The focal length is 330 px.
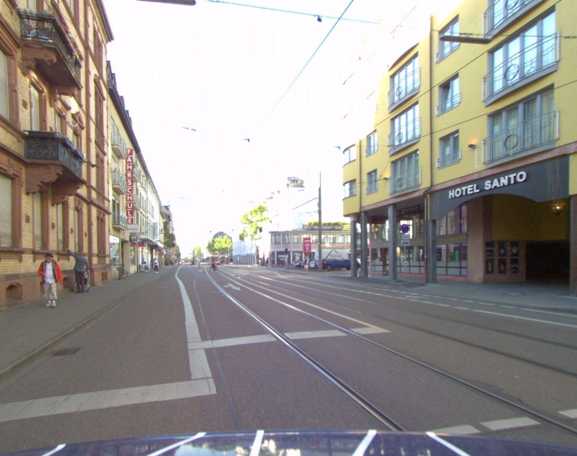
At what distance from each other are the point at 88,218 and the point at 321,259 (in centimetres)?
2550

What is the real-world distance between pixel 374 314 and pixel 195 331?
5.20m

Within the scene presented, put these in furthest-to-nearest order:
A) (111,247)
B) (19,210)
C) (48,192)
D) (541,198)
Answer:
(111,247) → (541,198) → (48,192) → (19,210)

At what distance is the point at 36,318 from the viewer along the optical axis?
322 inches

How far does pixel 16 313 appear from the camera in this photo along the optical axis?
8.61 meters

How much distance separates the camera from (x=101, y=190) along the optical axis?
795 inches

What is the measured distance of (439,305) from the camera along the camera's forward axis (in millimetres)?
11713

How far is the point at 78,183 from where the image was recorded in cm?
1245

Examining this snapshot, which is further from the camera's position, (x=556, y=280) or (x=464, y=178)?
(x=556, y=280)

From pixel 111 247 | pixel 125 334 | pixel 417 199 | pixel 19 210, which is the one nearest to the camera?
pixel 125 334

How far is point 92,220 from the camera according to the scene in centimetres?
1738

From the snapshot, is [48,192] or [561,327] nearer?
[561,327]

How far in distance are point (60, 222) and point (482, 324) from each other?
620 inches

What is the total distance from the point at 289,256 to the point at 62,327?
52900 millimetres

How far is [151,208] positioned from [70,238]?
36757 millimetres

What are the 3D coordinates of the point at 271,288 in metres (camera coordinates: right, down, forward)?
(-0.96, 3.34, 17.63)

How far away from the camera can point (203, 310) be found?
1053cm

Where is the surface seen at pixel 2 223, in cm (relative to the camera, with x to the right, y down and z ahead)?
(-844, -11, 910)

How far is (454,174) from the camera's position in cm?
1727

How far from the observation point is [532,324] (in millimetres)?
8525

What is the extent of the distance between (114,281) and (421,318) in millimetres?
20500

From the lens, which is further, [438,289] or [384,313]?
[438,289]

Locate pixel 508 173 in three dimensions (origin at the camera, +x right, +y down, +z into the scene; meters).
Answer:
(8.91, -2.13, 14.75)
